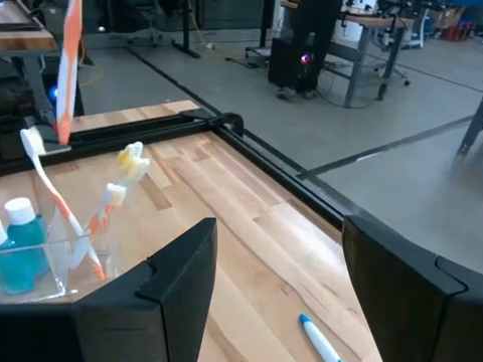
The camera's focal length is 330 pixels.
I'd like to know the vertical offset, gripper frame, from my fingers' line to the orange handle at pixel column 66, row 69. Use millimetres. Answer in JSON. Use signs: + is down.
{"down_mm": -45}
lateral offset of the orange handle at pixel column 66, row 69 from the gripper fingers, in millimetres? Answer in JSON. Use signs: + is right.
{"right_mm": -159}
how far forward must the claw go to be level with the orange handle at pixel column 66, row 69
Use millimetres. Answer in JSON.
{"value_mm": 173}
